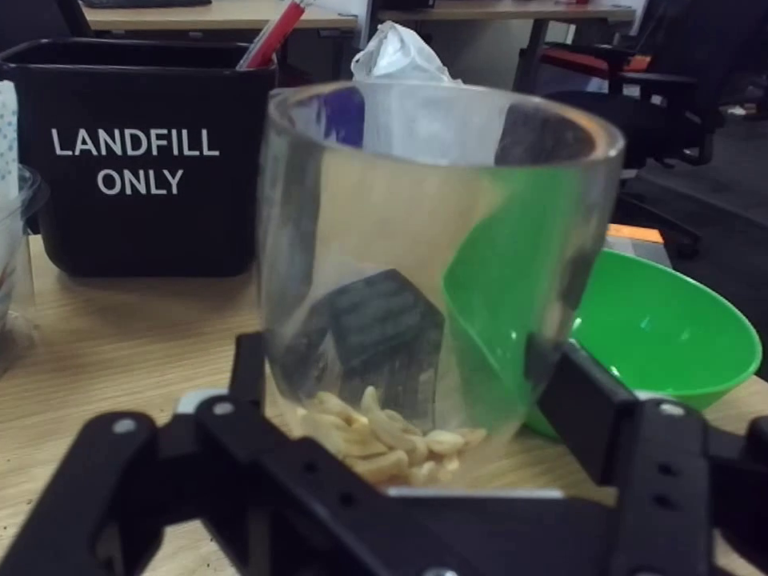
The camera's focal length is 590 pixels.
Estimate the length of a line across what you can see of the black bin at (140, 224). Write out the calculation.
Physical size ≈ 19.3 cm
Edge pixels: (133, 40), (133, 276)
Size in the image = 276 − 40 = 236 px
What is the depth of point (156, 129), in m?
0.393
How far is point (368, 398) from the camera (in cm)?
13.0
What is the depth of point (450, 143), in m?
0.161
